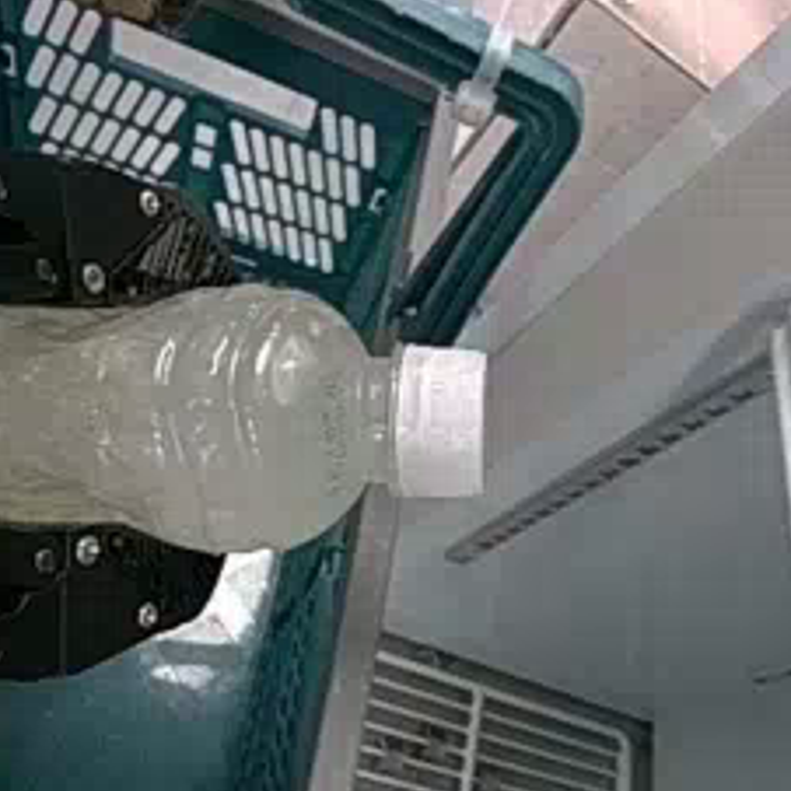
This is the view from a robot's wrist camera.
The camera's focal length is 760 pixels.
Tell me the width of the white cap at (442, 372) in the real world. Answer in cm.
1.7 centimetres

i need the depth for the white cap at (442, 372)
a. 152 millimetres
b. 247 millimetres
a

